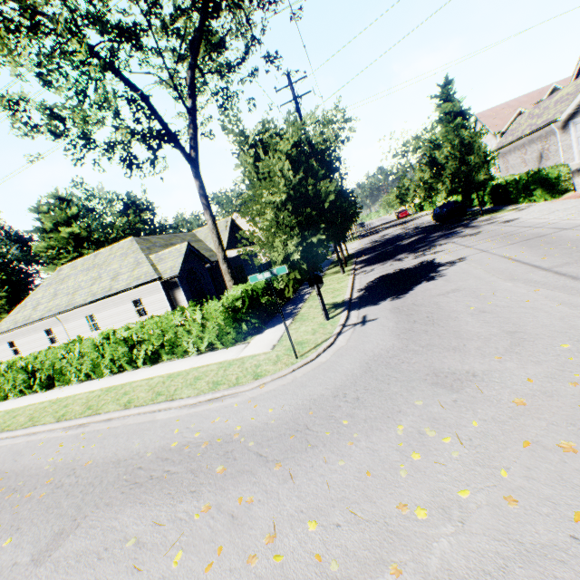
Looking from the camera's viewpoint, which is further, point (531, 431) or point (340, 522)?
point (531, 431)

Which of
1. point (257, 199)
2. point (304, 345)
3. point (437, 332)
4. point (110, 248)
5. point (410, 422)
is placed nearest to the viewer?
point (410, 422)

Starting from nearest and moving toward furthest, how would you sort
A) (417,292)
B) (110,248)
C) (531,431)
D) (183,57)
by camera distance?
(531,431), (417,292), (183,57), (110,248)

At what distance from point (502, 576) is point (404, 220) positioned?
50.9m

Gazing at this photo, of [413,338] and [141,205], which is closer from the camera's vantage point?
[413,338]

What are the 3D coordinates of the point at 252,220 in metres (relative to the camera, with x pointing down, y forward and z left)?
(-2.01, 8.42, 1.09)

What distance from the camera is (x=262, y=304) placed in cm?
1152

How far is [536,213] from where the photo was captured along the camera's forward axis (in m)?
15.5

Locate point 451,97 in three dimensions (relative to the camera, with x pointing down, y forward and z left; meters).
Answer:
(-21.98, 33.09, -18.46)

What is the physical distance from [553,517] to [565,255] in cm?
860

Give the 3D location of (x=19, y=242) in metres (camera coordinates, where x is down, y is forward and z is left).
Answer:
(-9.92, 60.44, 56.38)

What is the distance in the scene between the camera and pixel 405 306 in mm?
8508

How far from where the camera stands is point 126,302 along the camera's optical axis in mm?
22281

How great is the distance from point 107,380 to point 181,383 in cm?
517

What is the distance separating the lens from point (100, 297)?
73.7 ft

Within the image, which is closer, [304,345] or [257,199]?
[304,345]

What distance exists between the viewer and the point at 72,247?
168ft

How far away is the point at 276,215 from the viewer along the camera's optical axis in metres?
8.01

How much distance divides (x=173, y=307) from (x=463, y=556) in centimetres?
2190

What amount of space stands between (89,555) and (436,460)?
4.39 m

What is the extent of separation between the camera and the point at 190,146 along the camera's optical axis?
15.4m

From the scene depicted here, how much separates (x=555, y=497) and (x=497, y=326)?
3.72 m

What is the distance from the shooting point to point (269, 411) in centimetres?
540
